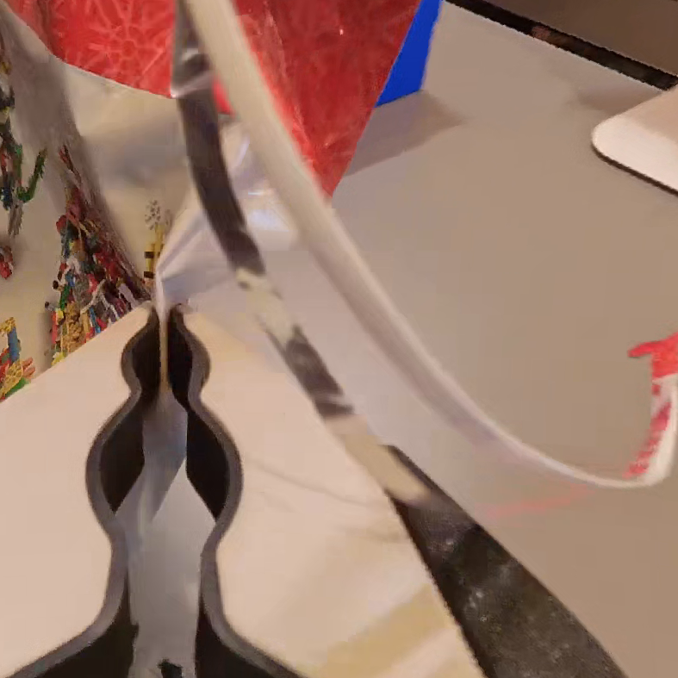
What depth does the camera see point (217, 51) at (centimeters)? roughly 11.6 centimetres
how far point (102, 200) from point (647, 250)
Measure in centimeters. roughly 37.4 centimetres
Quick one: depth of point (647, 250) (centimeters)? roughly 44.7 centimetres
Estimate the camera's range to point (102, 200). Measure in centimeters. roughly 13.8 centimetres
